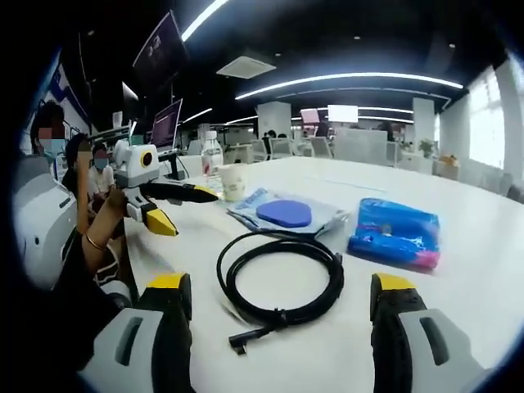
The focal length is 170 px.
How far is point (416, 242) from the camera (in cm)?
16.6
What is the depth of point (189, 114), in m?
4.40
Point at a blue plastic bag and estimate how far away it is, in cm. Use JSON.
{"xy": [397, 233], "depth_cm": 19.4}
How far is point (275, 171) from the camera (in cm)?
75.3
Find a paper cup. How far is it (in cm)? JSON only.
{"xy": [232, 173], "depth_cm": 38.1}
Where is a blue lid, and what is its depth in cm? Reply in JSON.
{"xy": [286, 213], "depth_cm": 30.5}
